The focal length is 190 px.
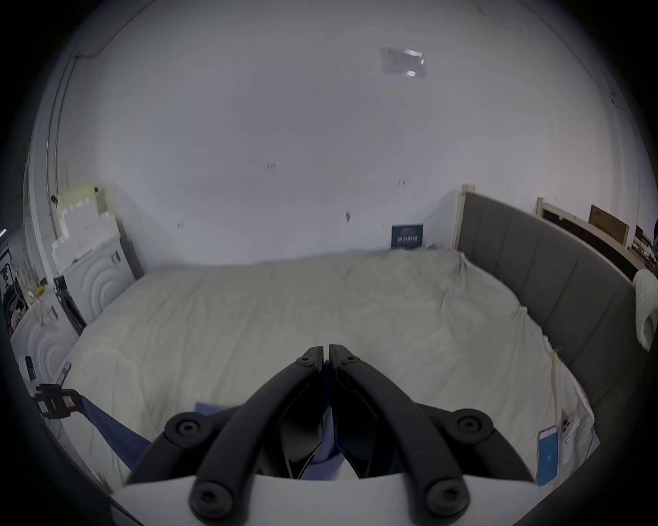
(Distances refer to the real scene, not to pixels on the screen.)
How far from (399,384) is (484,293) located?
461 millimetres

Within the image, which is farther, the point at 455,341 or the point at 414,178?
the point at 414,178

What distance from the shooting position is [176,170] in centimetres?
79.6

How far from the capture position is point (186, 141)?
72.6 centimetres

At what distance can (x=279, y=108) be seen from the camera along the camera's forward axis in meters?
0.69

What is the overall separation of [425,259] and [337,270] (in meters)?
0.41

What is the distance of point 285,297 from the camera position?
69.4cm

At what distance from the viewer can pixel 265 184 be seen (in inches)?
34.09

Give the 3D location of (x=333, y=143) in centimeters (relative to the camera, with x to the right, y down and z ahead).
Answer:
(1.8, -54.5, 78.2)

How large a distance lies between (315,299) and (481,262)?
0.72 metres

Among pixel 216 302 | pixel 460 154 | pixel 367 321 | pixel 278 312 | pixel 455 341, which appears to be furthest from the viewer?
pixel 460 154

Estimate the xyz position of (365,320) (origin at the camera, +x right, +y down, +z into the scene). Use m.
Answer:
(0.107, 0.167, 0.551)

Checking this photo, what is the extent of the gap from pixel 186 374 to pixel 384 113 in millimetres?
1231

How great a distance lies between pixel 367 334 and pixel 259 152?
0.89 meters

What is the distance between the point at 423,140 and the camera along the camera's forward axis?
750 mm

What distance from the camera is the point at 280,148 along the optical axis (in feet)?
2.58

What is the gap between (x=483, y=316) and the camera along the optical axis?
0.47 meters

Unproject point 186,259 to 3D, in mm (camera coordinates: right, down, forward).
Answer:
(-930, -25, 1054)

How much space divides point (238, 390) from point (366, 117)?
1100 mm

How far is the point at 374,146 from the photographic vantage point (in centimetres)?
78.1

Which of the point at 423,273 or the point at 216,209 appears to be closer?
the point at 423,273

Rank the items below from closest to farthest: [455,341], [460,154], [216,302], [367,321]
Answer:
[455,341] < [367,321] < [216,302] < [460,154]

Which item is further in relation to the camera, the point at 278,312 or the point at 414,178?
the point at 414,178
